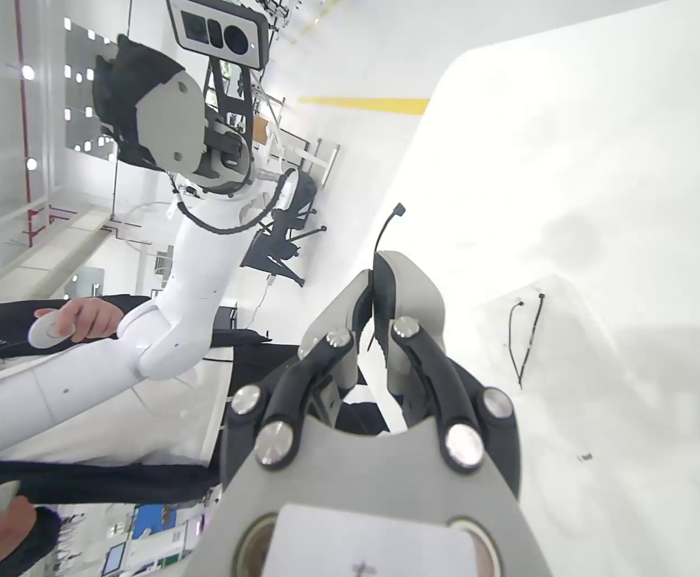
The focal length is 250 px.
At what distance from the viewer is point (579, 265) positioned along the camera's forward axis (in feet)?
0.734

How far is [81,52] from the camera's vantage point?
4.607 meters

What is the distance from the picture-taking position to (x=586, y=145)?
9.00 inches

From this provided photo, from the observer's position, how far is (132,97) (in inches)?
7.09

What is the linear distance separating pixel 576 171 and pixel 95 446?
935 mm

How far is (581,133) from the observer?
0.233 meters

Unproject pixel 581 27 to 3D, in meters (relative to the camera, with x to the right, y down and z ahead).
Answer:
(0.271, -0.306, 0.240)

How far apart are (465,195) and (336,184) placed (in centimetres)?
229.9

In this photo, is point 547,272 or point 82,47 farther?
point 82,47

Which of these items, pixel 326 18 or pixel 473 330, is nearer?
pixel 473 330

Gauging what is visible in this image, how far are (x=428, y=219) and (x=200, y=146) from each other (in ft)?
1.063

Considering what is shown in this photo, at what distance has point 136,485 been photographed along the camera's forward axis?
614 millimetres

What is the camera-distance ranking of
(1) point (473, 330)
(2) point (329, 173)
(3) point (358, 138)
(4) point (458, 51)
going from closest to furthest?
(1) point (473, 330)
(4) point (458, 51)
(3) point (358, 138)
(2) point (329, 173)

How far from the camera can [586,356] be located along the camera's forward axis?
0.215 m

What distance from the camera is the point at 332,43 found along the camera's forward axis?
129.03 inches

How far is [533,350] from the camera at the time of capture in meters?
0.251

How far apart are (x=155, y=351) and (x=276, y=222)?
240.7cm

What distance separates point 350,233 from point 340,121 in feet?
4.969

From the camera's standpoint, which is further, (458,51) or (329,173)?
(329,173)

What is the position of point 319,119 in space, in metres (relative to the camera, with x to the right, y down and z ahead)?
(-0.399, -2.301, 3.224)

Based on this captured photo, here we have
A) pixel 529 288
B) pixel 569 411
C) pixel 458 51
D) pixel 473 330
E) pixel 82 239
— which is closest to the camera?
pixel 569 411

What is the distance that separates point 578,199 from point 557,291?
9.8cm

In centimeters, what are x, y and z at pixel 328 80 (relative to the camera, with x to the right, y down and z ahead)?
(-28.8, -284.3, 318.4)
